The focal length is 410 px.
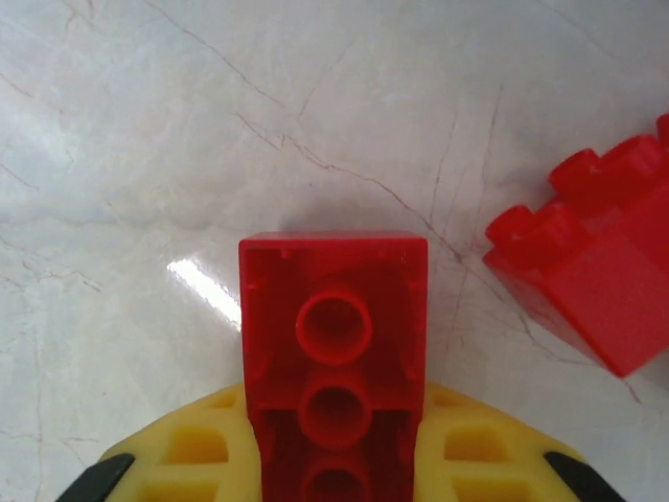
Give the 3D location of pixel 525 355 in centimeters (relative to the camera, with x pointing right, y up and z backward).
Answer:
(4.4, -2.3, -9.2)

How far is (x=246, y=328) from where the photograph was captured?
0.234 feet

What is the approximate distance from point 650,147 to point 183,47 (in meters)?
0.091

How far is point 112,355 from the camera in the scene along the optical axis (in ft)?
0.331

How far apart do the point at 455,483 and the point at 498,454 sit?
0.036 ft

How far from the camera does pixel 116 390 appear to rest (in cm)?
10.2

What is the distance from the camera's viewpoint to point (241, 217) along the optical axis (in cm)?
9.4

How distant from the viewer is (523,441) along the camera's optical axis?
0.064 m

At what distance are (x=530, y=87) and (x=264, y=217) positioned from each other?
64 mm

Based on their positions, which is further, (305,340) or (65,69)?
(65,69)

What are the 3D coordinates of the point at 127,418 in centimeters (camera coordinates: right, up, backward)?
(-5.1, -4.2, -10.3)

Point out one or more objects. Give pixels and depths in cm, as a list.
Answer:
- marble table (127, 157): 9.5 cm
- red brick (332, 335): 7.5 cm

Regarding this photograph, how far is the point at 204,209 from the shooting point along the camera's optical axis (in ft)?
0.311

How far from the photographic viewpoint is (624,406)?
0.092 metres

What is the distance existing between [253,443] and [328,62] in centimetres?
7.7

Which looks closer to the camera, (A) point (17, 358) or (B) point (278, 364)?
(B) point (278, 364)

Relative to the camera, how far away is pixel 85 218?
0.319 ft
